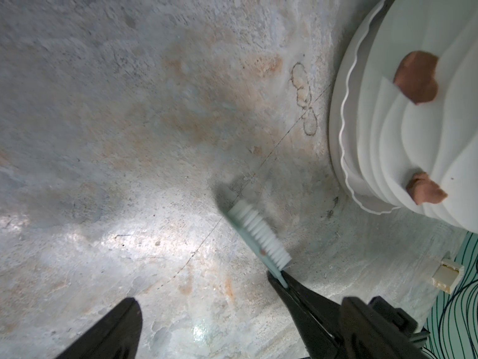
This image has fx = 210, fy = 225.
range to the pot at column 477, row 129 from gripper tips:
152 millimetres
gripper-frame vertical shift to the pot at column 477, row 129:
64 millimetres up
